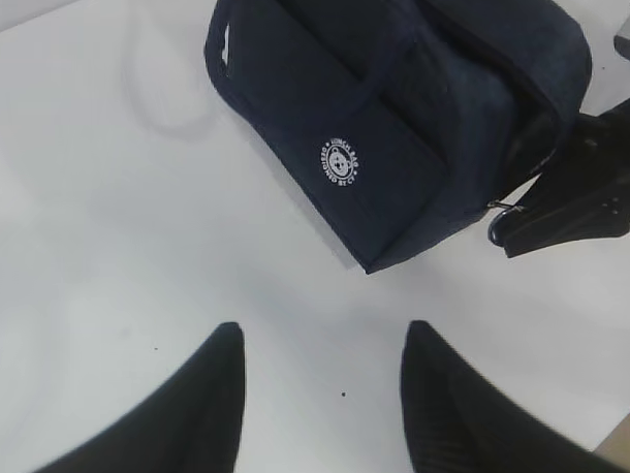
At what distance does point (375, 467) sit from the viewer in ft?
1.131

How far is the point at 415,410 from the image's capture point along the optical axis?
4.26 inches

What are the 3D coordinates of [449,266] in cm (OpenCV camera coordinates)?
(10.8, 2.4, 40.7)

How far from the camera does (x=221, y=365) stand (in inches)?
3.73

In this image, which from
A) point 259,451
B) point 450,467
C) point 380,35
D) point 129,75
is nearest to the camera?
point 450,467

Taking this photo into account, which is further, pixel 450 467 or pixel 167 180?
pixel 167 180

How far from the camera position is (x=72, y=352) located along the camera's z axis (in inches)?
14.00

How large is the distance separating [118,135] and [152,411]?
0.391 metres

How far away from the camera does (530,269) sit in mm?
414

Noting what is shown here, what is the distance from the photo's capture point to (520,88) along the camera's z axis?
271mm

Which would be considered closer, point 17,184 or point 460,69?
point 460,69

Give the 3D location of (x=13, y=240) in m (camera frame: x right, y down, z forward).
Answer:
(-0.225, 0.003, 0.383)

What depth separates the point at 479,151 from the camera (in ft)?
0.862

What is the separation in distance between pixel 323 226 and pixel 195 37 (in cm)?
22.5

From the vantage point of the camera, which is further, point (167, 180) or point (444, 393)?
point (167, 180)

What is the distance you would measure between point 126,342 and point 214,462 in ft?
0.979

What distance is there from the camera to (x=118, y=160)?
0.418m

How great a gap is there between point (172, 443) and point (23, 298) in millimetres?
351

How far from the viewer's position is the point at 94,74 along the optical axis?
0.449 m

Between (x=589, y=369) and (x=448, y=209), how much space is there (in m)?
0.187

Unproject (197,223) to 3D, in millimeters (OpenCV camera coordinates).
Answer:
(-93, -10, 402)

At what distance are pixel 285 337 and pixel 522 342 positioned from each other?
179mm

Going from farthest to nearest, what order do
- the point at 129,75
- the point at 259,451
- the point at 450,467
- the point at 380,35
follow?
the point at 129,75 > the point at 259,451 > the point at 380,35 > the point at 450,467
